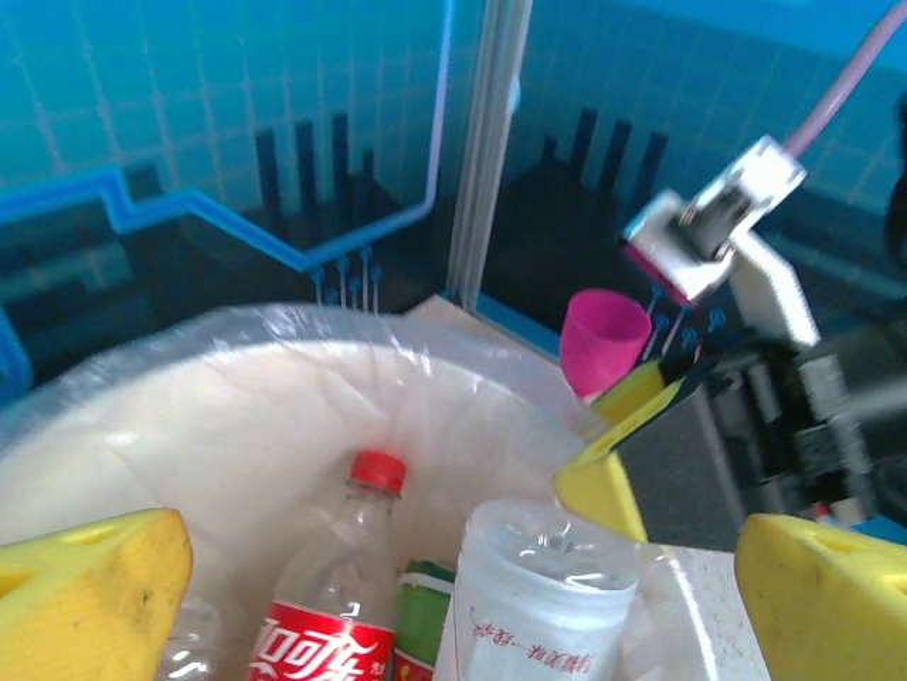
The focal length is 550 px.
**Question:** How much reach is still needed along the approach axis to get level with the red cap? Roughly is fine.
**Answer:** 164 mm or so.

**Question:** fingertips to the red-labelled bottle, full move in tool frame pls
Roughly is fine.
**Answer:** 58 mm to the left, 151 mm down and 92 mm forward.

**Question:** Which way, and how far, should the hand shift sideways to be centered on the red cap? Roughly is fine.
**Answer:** It comes to 44 mm to the left.

